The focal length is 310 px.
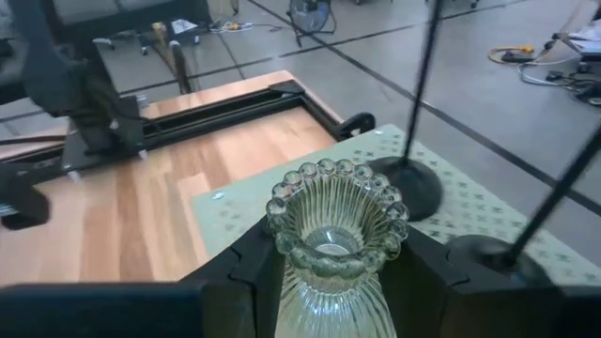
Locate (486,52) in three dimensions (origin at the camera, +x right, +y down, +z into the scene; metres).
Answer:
(1.678, -1.073, 2.743)

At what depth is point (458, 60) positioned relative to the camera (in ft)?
8.660

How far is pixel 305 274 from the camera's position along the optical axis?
8.0cm

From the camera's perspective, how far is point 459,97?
7.273 ft

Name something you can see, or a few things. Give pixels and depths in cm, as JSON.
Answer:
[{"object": "pale grey ribbed holder", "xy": [335, 225], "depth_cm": 10.0}]

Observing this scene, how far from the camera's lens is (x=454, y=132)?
1914 millimetres

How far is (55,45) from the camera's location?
38.9 cm

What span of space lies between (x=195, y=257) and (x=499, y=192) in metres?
1.626

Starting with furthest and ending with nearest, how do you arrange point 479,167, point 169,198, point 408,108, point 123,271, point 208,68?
1. point 208,68
2. point 408,108
3. point 479,167
4. point 169,198
5. point 123,271

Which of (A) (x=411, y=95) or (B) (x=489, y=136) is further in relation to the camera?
(A) (x=411, y=95)

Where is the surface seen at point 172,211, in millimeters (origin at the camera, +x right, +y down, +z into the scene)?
(-176, 56, 420)

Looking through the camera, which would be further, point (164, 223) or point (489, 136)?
point (489, 136)

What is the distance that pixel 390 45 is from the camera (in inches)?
115.72

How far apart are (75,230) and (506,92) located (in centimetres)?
265.3

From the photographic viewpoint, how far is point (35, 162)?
1.571 feet

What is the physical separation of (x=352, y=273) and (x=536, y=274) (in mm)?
155

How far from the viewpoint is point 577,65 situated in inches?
94.57

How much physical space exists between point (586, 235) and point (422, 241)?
70.02 inches
